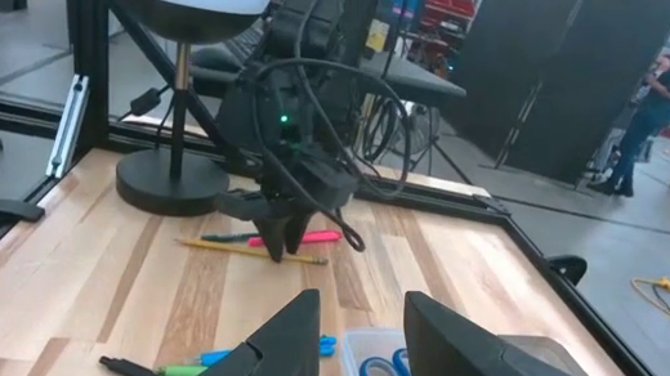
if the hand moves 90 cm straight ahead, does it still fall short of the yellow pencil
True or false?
False.

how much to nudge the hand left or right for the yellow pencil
Left by 17.0 cm.

